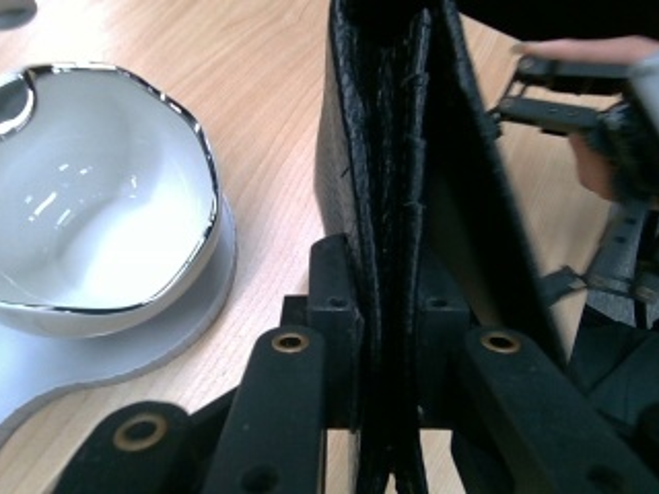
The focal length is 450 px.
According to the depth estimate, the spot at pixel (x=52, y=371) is 0.241 m from the camera.
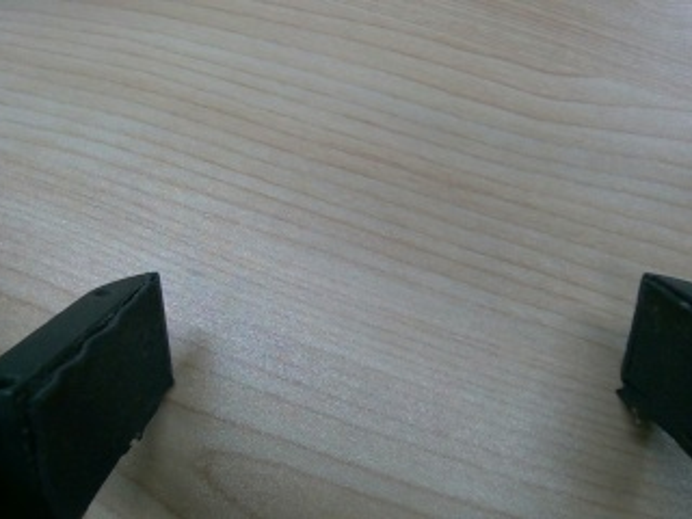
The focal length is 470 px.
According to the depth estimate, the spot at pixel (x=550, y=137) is 0.122 m from the camera.
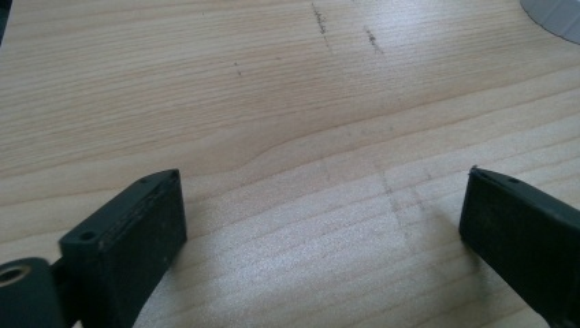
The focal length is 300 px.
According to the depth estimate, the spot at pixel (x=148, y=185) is 0.074 m from the camera.
